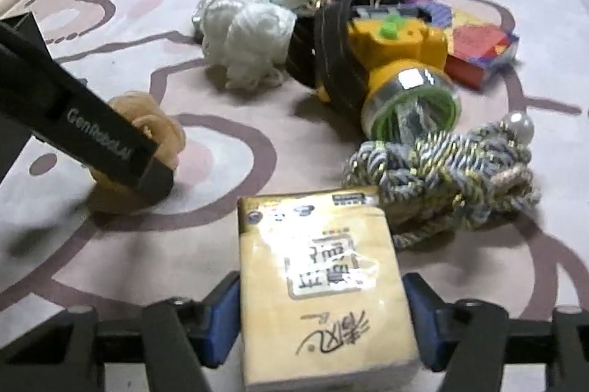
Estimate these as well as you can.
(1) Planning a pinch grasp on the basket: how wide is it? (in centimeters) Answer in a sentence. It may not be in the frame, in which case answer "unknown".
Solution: unknown
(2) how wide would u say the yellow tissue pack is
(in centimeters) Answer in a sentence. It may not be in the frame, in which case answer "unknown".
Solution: A gripper closing on the yellow tissue pack needs an opening of about 4.5 centimeters.
